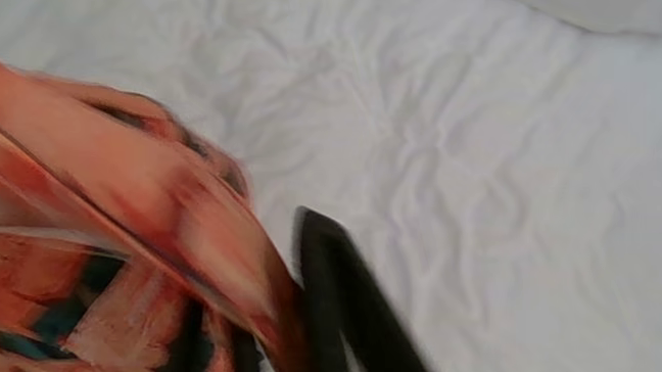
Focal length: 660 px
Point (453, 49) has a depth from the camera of 81.3cm.
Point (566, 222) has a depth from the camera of 73.8cm.
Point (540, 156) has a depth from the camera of 76.8cm.
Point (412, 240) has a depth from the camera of 70.4cm.
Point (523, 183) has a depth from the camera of 75.0cm.
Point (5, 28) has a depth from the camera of 73.9cm.
